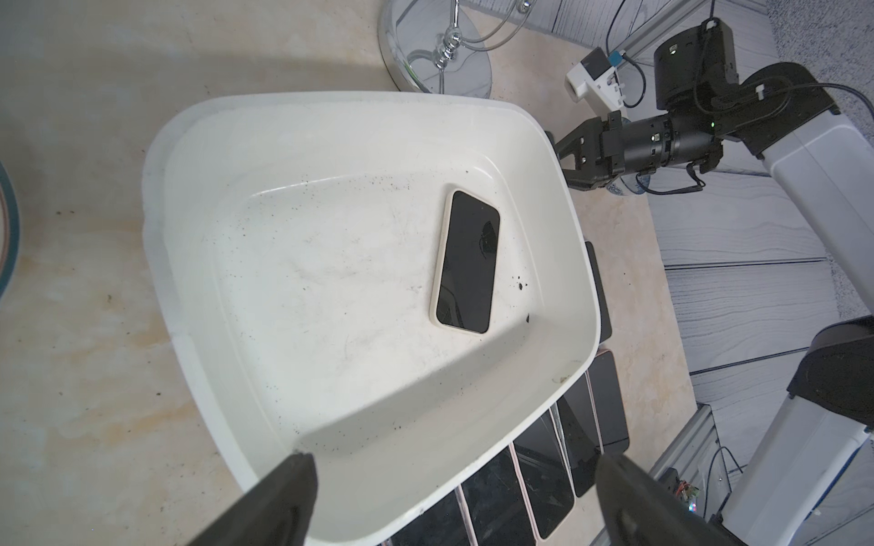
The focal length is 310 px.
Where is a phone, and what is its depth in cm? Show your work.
Location: (471, 219)
Opposite edges: (458, 328), (477, 198)
Span in pixels = sqrt((477 - 458)**2 + (328 - 198)**2) = 131 px
Real span ~ 14.2 cm
Depth = focal length * real span / span in pixels = 310 * 14.2 / 131 = 33.6 cm
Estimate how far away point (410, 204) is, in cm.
32.1
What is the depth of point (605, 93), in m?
0.340
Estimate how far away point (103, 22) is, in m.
0.209
